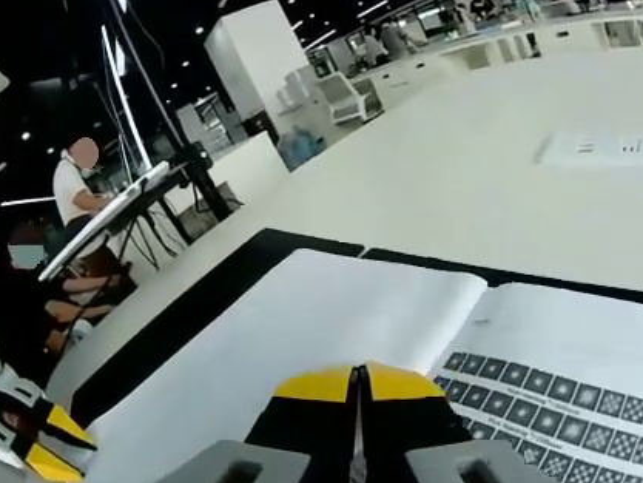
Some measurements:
Give me the depth of the surface at column 397, row 119.

56.7 centimeters

Between the surface at column 370, row 269 and the surface at column 614, row 317, which is further from where the shot was taken?

the surface at column 370, row 269

What's the distance from my viewpoint to the surface at column 628, row 210?

12.1 centimeters

What's the range from the camera to the surface at column 588, row 260?

11.9 centimeters

Tell me how far into the scene the surface at column 315, row 173 sits, measured from the camera.

50.0 centimeters

Say whether the surface at column 588, row 380 is located less than 15 centimeters from the camera that shot this.

yes

